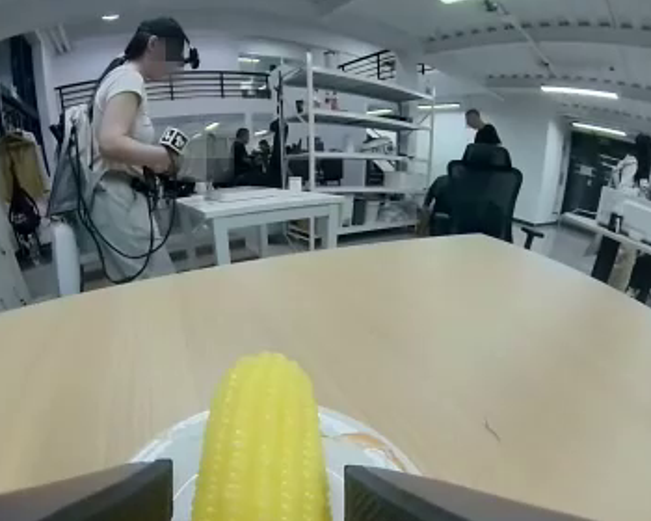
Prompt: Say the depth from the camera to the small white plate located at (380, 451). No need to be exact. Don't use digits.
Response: Thirteen centimetres.

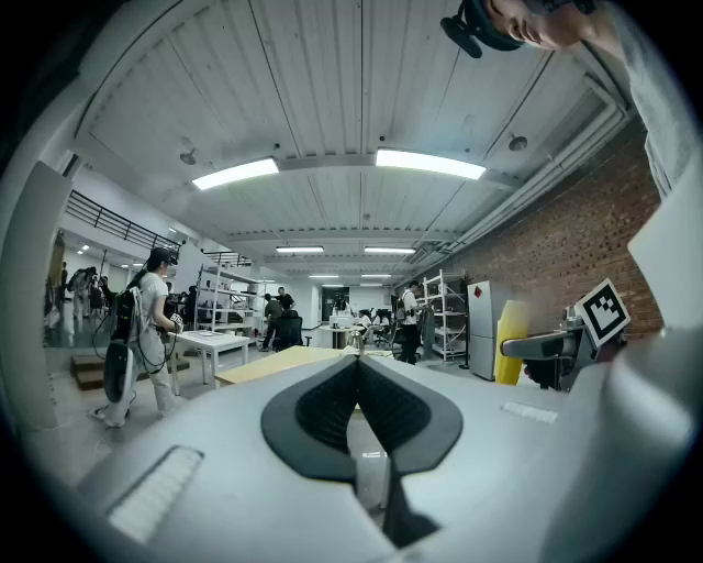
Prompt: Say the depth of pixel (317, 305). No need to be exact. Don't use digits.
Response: Five hundred thirty-four centimetres.

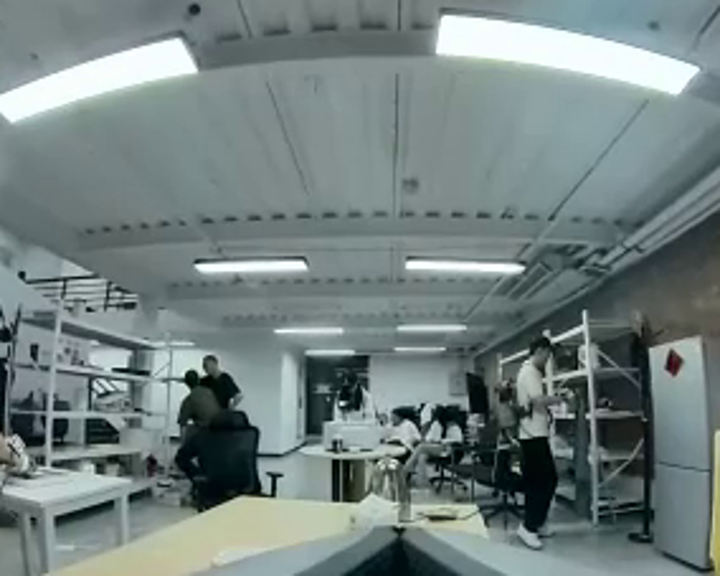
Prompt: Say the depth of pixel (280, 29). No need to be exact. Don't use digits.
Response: One hundred sixty-six centimetres.

